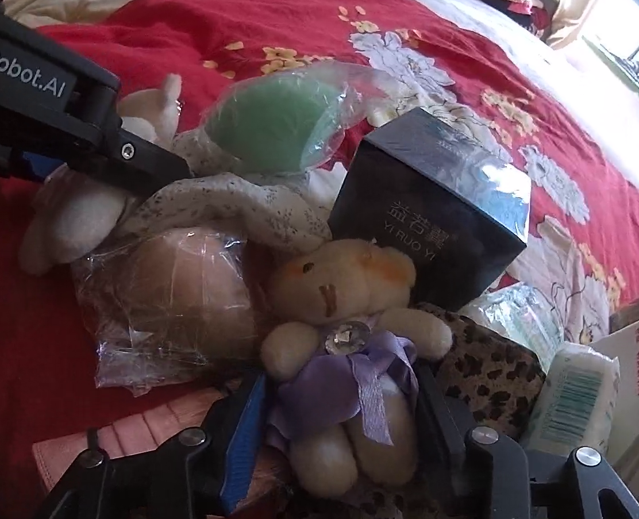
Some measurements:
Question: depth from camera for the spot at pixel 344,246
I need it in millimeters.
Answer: 126 mm.

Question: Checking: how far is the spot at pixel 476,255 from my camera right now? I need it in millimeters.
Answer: 126 mm.

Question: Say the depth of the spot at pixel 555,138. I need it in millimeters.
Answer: 393 mm.

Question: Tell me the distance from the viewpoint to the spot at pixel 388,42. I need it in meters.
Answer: 0.37 m.

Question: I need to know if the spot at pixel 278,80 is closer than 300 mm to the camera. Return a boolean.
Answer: True

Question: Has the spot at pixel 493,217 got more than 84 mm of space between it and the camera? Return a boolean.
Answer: True

